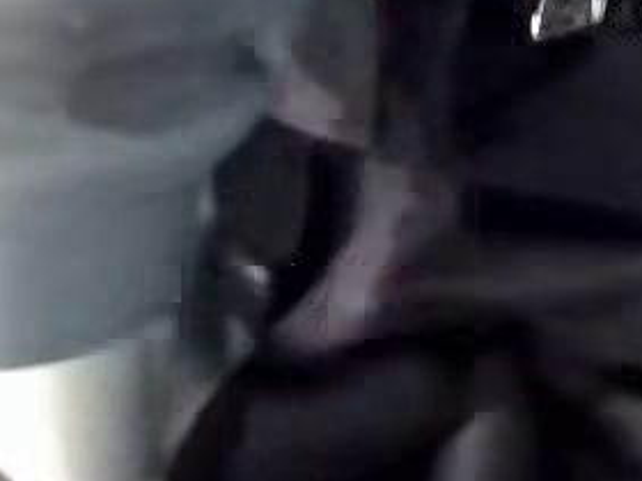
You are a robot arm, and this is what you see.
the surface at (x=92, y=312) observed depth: 7.3 centimeters
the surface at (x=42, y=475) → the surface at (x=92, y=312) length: 2.1 centimeters
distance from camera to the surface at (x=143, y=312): 7.6 centimeters
